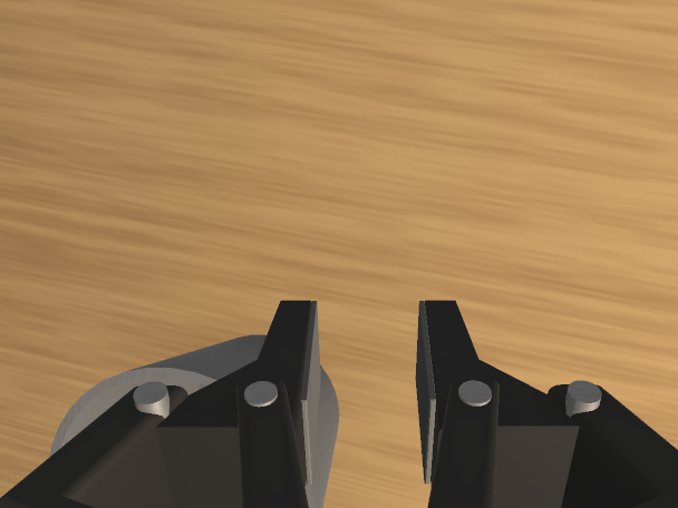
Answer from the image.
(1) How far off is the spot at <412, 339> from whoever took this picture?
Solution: Approx. 27.0 centimeters
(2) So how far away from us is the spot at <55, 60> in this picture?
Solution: Approx. 28.7 centimeters
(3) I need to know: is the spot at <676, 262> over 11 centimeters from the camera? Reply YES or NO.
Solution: YES
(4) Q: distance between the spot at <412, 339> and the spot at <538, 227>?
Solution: Approx. 6.4 centimeters
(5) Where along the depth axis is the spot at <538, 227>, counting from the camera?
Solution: Approx. 25.0 centimeters
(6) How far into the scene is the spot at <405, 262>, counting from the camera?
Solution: Approx. 26.5 centimeters
